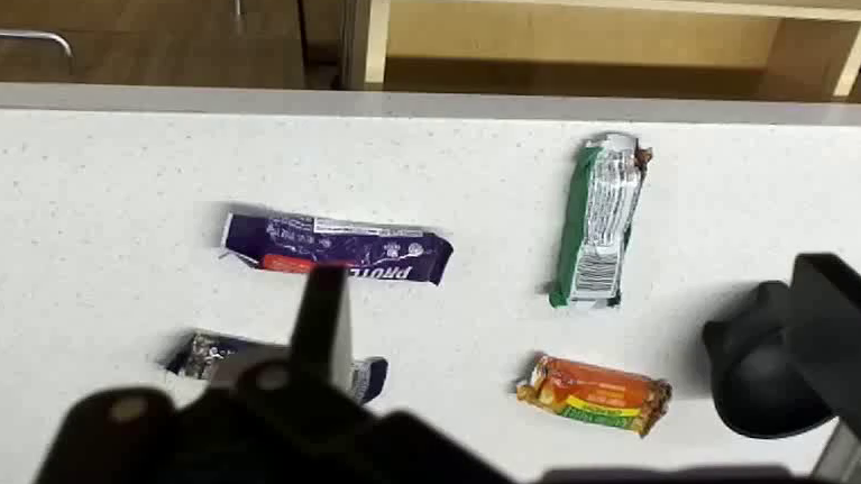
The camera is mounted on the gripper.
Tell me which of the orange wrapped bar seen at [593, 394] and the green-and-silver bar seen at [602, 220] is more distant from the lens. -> the orange wrapped bar
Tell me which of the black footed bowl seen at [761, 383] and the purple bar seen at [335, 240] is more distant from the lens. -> the black footed bowl
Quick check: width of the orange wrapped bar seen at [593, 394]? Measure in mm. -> 46 millimetres
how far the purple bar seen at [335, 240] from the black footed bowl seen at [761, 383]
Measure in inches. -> 13.2 inches
